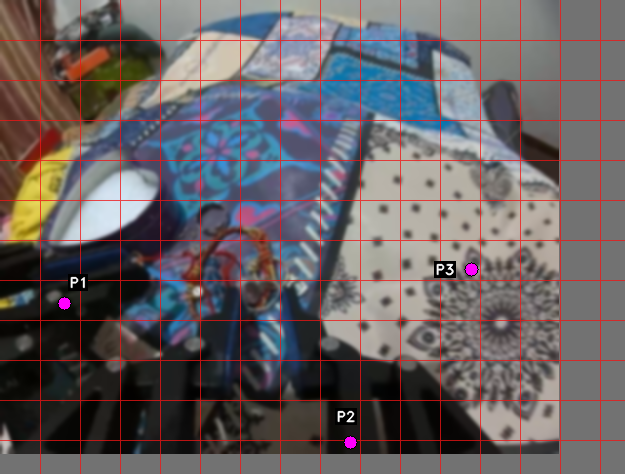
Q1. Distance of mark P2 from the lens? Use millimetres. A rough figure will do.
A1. The depth is 41 mm.

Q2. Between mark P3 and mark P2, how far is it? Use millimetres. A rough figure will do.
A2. Best guess: 131 mm.

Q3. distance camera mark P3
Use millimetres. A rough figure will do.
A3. Its depth is about 122 mm.

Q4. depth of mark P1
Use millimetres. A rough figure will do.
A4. The camera is 69 mm from mark P1.

